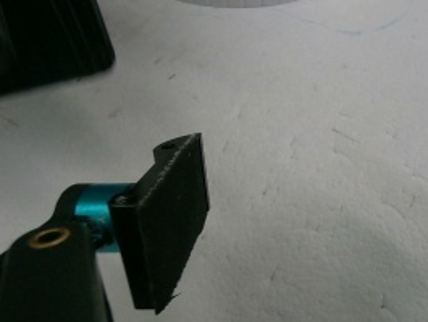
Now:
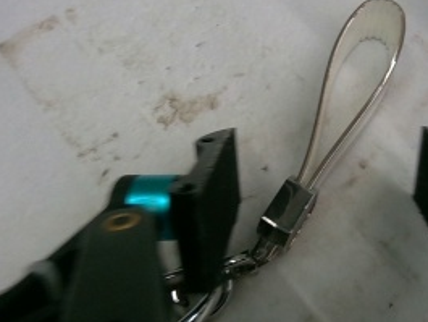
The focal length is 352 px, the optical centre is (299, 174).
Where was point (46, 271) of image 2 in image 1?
on the gripper
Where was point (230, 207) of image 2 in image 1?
on the gripper
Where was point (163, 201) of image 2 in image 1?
on the gripper
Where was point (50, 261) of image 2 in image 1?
on the gripper
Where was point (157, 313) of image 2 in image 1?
on the gripper
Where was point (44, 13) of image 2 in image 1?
out of view
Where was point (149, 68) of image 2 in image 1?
out of view
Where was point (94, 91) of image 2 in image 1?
out of view
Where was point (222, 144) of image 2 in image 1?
on the gripper
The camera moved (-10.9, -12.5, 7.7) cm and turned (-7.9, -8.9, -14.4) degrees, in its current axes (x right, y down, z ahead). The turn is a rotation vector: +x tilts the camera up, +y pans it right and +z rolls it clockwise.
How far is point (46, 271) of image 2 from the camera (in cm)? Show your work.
Same point in image 1: it moves with the camera, so can't triangulate
Depth by eye: about 5.9 cm
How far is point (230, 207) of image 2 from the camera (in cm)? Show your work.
Same point in image 1: it moves with the camera, so can't triangulate
Depth by eye: about 8.5 cm
